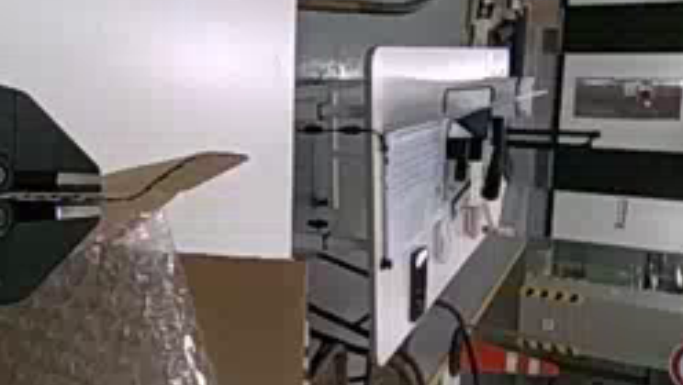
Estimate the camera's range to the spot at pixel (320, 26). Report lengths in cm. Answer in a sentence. The camera is 258 centimeters from the spot at pixel (320, 26).
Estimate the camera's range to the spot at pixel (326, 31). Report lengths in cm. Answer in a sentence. The camera is 262 centimeters from the spot at pixel (326, 31).
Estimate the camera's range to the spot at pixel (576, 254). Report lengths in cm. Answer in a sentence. The camera is 955 centimeters from the spot at pixel (576, 254).
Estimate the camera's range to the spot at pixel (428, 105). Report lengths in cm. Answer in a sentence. The camera is 127 centimeters from the spot at pixel (428, 105).
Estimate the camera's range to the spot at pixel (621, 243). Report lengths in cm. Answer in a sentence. The camera is 923 centimeters from the spot at pixel (621, 243).
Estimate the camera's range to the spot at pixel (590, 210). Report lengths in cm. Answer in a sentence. The camera is 933 centimeters from the spot at pixel (590, 210).
